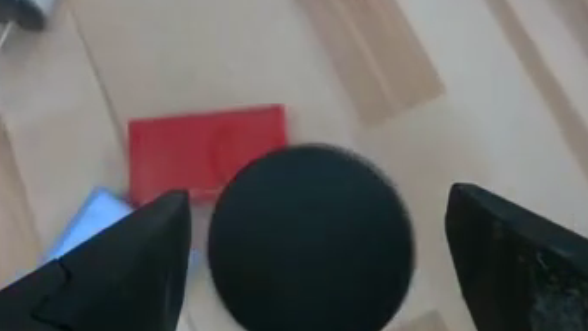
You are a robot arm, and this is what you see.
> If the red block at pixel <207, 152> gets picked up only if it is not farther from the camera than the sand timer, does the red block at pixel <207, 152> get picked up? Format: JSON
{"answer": "no"}
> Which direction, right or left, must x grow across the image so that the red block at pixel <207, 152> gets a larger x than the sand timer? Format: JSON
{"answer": "left"}
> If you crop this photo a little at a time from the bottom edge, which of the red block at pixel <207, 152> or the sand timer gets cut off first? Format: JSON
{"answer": "the sand timer"}
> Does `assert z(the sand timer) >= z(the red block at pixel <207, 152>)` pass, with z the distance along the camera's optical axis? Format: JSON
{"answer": "no"}
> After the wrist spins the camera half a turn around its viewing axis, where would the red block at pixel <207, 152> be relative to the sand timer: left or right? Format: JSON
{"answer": "right"}
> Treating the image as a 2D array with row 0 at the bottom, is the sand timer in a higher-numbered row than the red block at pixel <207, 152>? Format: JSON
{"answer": "no"}
